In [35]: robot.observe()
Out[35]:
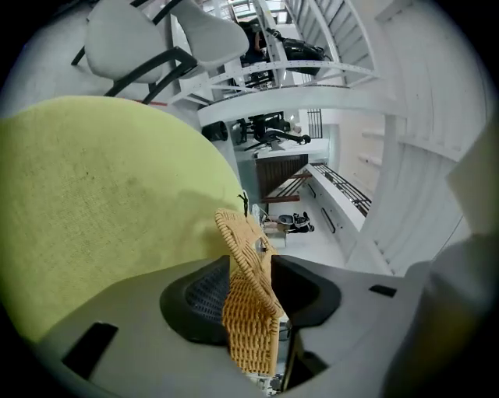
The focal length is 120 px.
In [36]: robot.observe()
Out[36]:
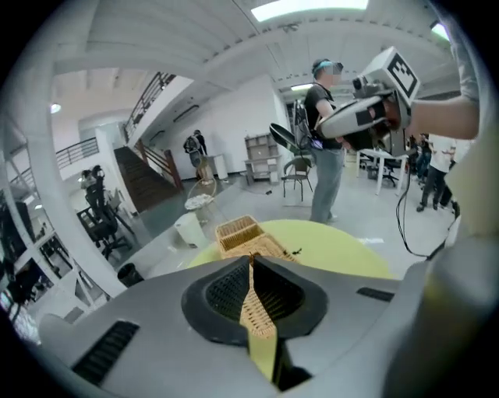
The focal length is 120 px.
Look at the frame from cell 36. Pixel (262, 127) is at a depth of 281 centimetres.
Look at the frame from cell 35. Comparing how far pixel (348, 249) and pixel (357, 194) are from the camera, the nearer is pixel (348, 249).
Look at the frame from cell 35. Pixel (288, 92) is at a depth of 96 centimetres.
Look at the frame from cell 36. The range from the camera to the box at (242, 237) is 34 centimetres.
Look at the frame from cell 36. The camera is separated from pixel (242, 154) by 339 centimetres.
